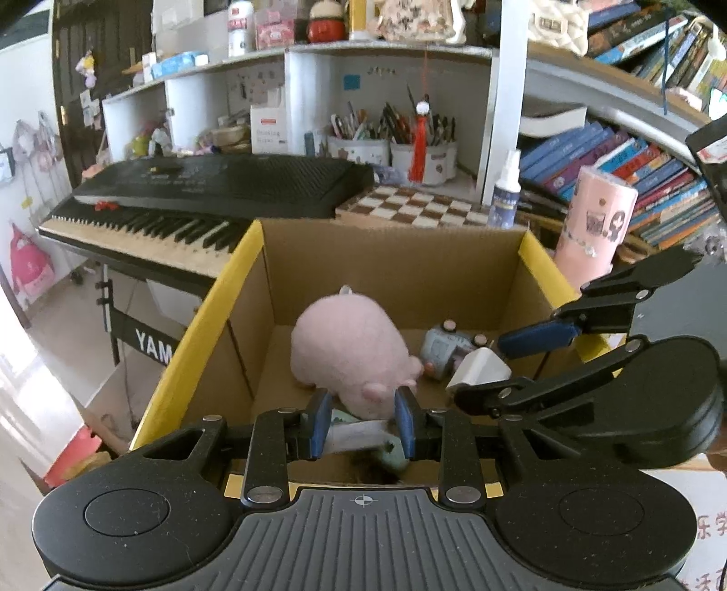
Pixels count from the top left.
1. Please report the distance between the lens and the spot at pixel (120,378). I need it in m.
0.970
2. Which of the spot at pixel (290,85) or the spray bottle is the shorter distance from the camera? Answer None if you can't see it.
spray bottle
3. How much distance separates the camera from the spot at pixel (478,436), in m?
0.089
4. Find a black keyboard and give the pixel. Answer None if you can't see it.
(218,191)
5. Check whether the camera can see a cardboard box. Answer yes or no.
Yes.
